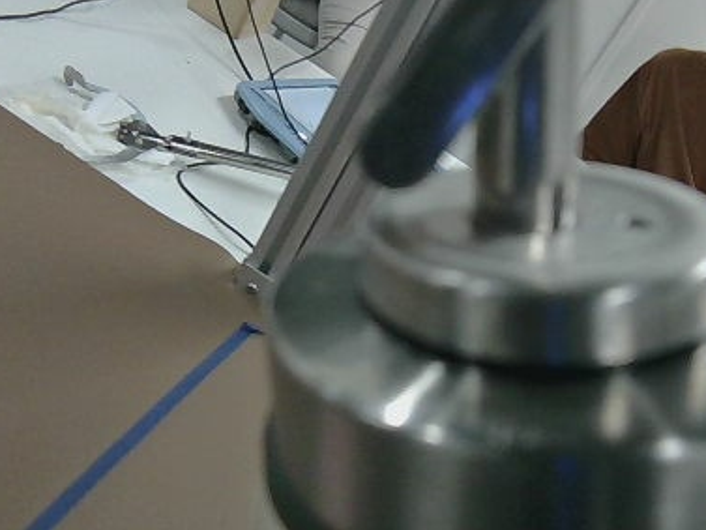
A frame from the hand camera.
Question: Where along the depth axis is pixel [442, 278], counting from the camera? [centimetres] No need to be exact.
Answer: 16

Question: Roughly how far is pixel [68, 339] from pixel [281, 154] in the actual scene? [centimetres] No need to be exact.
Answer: 55

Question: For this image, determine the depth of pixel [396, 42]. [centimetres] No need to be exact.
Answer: 55

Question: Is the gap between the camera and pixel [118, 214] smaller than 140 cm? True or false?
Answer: true

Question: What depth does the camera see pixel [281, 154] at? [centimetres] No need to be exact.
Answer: 108

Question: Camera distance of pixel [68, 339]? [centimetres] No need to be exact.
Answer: 57

